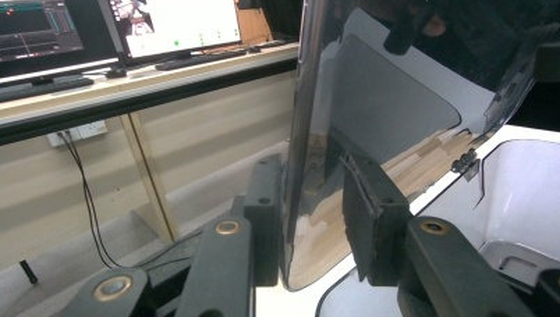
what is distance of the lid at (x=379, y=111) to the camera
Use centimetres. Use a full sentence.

The camera sees the lid at (x=379, y=111) at a depth of 11.6 cm.

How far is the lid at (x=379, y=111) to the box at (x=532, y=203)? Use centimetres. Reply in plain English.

Straight-line distance, the lid at (x=379, y=111) to the box at (x=532, y=203): 20.6 cm.

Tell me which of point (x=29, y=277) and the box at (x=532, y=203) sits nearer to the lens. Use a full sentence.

Measured from the camera, the closer of point (x=29, y=277) and the box at (x=532, y=203) is the box at (x=532, y=203).

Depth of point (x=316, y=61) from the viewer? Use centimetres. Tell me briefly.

The z-distance from the camera to point (x=316, y=61) is 8.4 cm.

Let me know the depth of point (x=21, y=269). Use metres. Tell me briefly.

The camera sees point (x=21, y=269) at a depth of 1.346 m.

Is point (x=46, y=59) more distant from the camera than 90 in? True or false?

False

